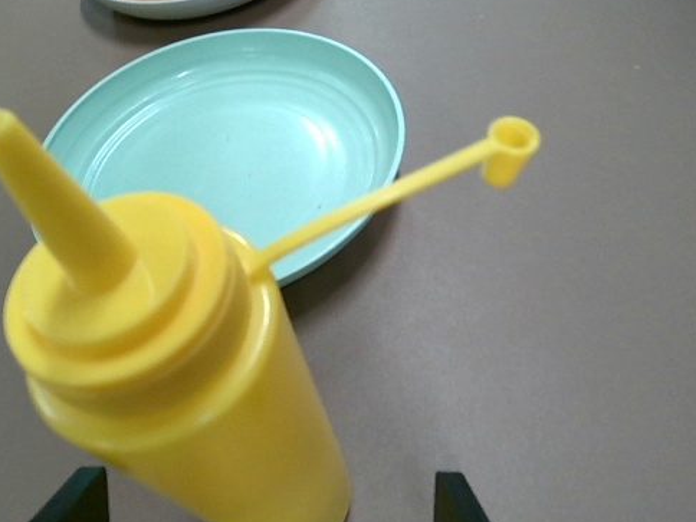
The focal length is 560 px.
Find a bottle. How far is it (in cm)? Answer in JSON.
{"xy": [157, 353], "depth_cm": 7.9}
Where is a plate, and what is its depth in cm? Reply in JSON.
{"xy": [269, 125], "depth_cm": 32.2}
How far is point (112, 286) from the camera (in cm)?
8.2
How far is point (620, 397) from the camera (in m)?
0.215
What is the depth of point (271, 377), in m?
0.097
